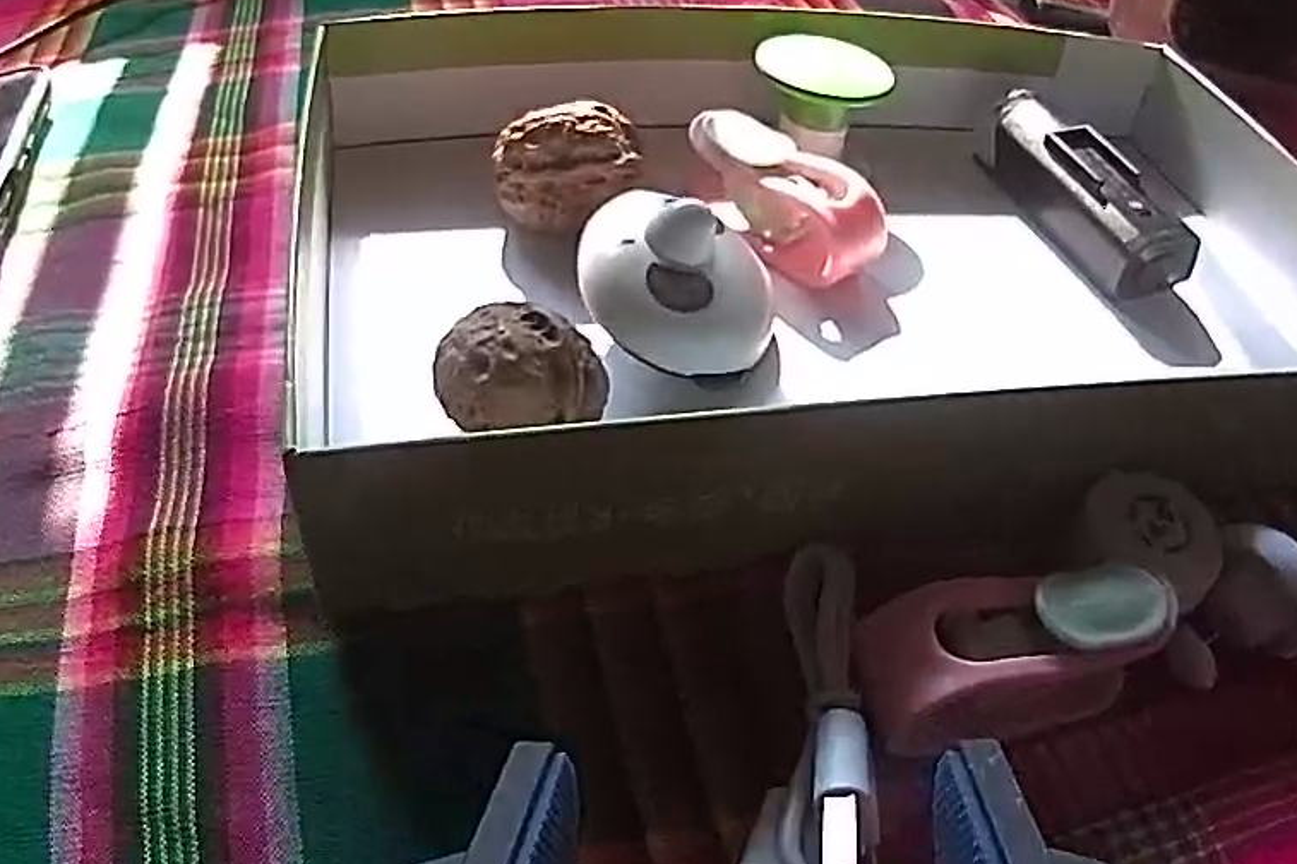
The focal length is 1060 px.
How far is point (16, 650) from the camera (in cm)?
13.9
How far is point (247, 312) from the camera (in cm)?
19.7
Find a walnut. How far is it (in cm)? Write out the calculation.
Position in the image: (511, 362)
Opposite edges: (434, 371), (598, 356)
Apparent size = sqrt((598 - 434)^2 + (371 - 356)^2) = 165 px
True size: about 2.7 cm
Depth = focal length * true size / apparent size = 1060 * 2.7 / 165 = 17.3 cm
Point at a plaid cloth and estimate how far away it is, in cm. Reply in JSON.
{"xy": [112, 602], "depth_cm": 14.9}
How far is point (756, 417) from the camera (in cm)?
14.5
